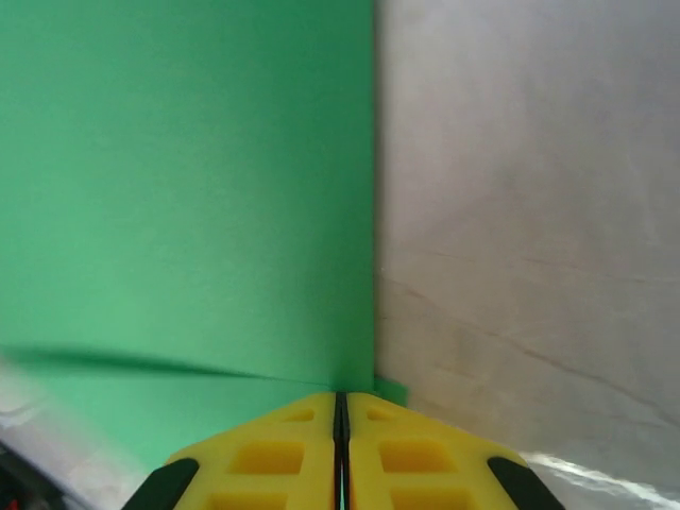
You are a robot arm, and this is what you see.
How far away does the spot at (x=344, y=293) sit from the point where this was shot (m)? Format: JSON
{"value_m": 0.088}
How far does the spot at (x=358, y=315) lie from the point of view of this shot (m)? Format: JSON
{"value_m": 0.088}
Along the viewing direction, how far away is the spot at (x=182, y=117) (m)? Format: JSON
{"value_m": 0.090}
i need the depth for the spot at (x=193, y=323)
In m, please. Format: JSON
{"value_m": 0.118}
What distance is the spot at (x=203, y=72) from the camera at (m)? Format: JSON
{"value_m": 0.083}
